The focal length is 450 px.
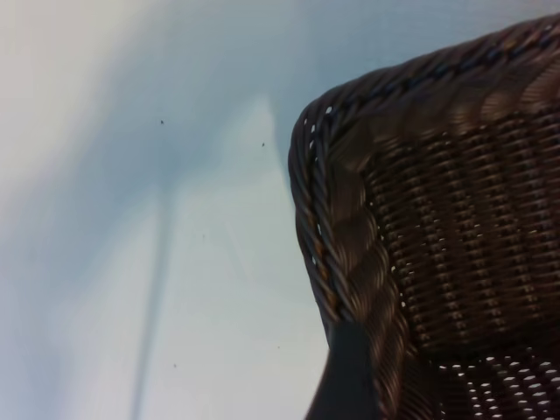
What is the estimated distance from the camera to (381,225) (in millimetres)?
220

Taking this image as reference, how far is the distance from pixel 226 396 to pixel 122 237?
0.10 m

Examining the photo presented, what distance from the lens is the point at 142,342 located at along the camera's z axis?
0.25 m

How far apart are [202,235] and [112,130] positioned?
7.1 centimetres

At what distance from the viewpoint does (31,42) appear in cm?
23.3

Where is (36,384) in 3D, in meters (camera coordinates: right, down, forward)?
(-0.143, 0.107, 0.262)

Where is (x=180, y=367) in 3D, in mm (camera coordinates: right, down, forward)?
(-57, 93, 248)

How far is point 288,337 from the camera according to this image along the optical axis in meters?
0.24

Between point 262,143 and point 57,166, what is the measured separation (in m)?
0.11

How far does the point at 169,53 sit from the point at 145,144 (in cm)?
4.7

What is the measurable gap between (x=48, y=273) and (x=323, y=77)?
18.2cm

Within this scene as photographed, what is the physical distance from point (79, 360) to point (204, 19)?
19.7cm

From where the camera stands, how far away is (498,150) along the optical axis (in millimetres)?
209

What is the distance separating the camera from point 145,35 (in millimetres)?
225

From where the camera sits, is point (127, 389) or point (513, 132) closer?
point (513, 132)

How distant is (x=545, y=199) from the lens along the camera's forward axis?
0.685ft

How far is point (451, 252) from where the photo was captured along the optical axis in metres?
0.22

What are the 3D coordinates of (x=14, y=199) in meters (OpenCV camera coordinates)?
(-0.147, 0.000, 0.248)

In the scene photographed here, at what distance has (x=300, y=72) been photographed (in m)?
0.22
